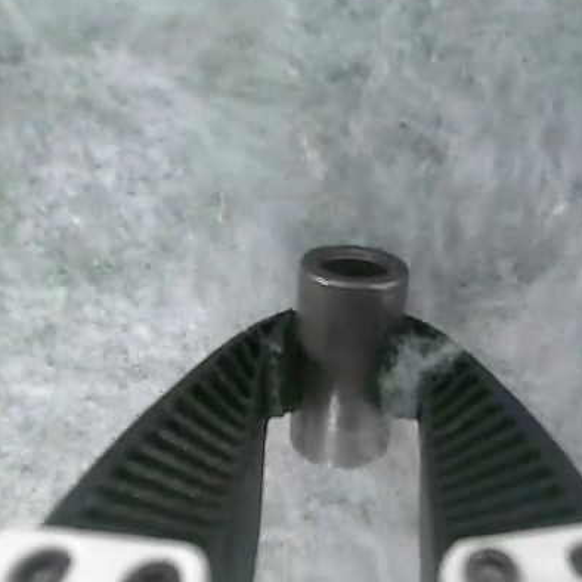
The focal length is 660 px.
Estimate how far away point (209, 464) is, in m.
0.09
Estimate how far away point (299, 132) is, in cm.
12.3
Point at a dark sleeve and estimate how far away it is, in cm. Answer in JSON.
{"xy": [350, 302], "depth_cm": 10.7}
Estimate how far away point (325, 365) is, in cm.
11.1
